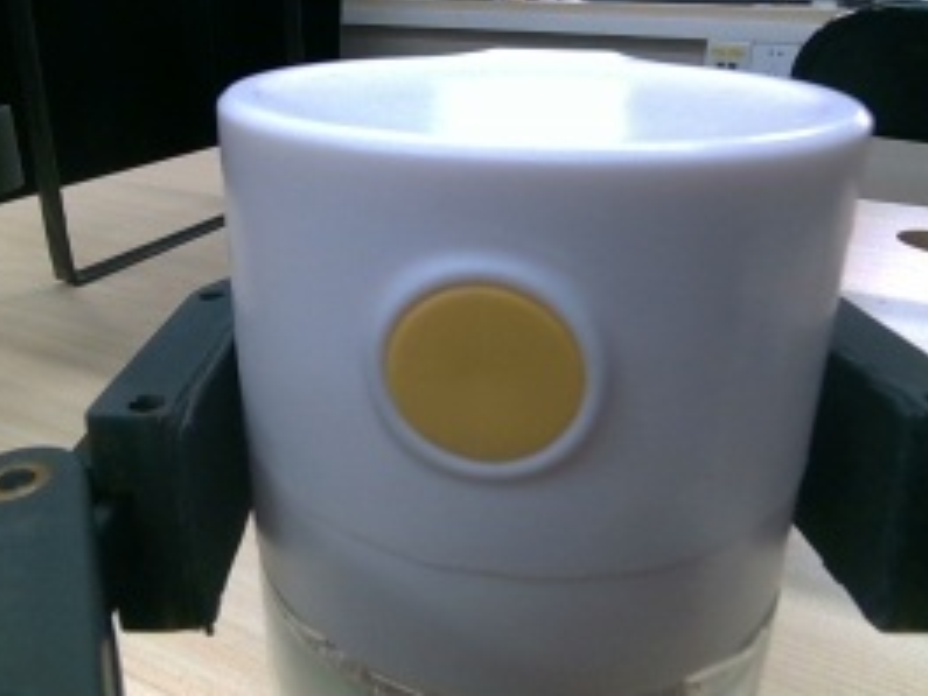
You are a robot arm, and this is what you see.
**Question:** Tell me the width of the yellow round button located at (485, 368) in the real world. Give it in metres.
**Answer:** 0.016 metres

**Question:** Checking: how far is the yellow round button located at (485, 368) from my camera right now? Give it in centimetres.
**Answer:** 6.0 centimetres

